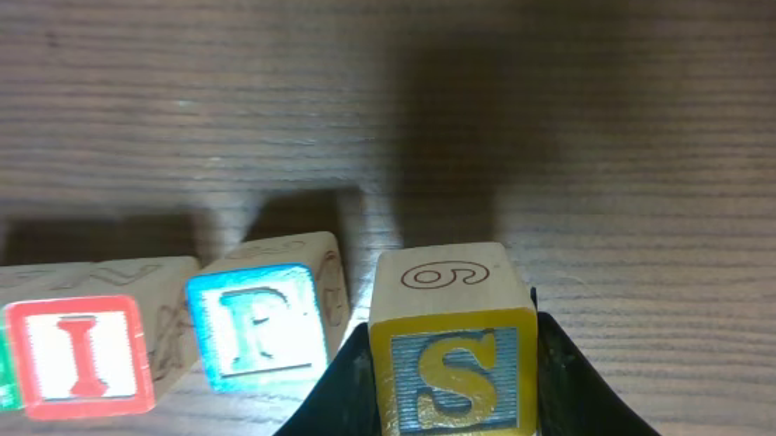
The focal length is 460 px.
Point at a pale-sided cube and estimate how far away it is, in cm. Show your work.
Position in the image: (453, 311)
Edges: (372, 352), (535, 339)
Span in the image = sqrt((535 - 372)^2 + (352 - 339)^2) = 164 px
Real span: about 3.0 cm
Distance = focal length * real span / span in the image = 460 * 3.0 / 164 = 8.4 cm
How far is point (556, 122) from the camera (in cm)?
13.1
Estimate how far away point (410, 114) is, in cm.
12.9
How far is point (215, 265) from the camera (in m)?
0.111
